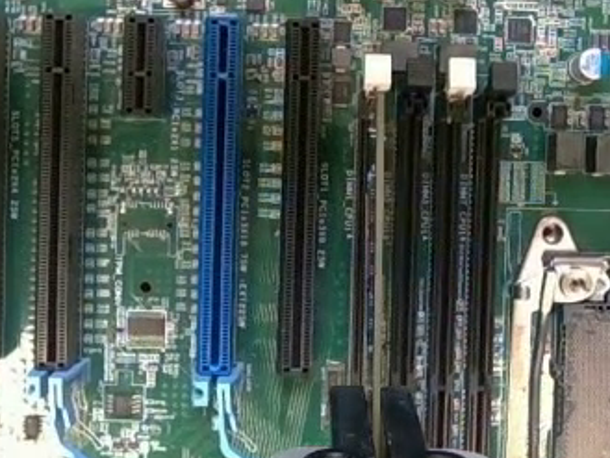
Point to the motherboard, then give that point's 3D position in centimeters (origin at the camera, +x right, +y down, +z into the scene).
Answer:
(151, 290), at (-4.0, 1.6, 19.4)

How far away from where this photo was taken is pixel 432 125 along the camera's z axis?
0.621ft

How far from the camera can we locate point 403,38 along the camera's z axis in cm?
19.0

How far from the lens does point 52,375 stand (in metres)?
0.183

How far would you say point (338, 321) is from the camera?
0.195 metres

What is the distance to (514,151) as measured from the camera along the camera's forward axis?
0.193 meters

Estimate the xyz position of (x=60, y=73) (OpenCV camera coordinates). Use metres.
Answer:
(-0.062, -0.039, 0.183)

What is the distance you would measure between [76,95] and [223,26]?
42 mm

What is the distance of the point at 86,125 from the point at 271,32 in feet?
0.177

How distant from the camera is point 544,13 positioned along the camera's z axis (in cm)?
19.0

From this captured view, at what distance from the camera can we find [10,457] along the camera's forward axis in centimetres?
19.6

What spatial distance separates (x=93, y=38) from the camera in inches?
7.44

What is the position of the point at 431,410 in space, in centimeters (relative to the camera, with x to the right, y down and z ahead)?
(3.3, 4.8, 19.4)

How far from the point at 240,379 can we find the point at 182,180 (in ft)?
0.178

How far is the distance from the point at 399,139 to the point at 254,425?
84 millimetres

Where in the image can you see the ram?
[377,271]
